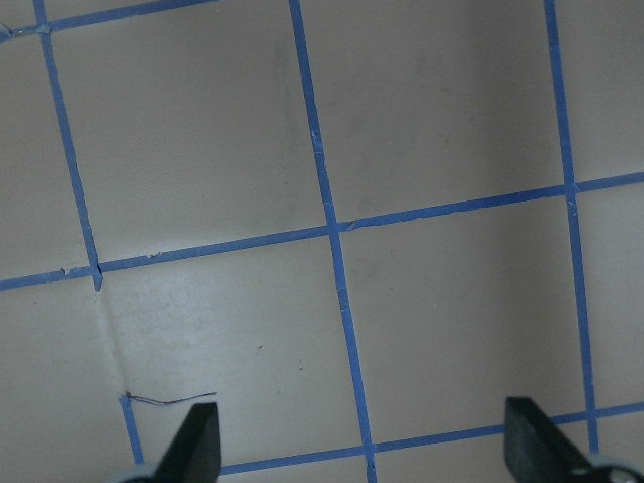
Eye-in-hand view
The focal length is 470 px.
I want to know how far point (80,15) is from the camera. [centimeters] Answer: about 45.2 cm
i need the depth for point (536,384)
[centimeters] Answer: about 49.1 cm
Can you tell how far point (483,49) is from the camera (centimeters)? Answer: about 44.9 cm
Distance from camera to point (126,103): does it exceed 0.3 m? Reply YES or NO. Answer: YES
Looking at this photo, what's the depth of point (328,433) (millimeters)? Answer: about 503 mm
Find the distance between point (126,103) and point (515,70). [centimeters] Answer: about 37.9 cm
